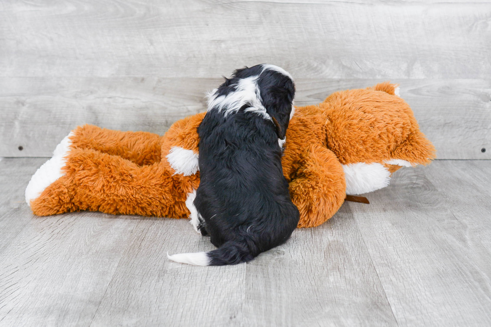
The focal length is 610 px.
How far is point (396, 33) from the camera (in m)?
1.021
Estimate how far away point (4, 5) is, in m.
1.016
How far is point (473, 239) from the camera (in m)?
0.826
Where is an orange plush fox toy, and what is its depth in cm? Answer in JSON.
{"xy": [173, 173], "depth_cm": 86.7}
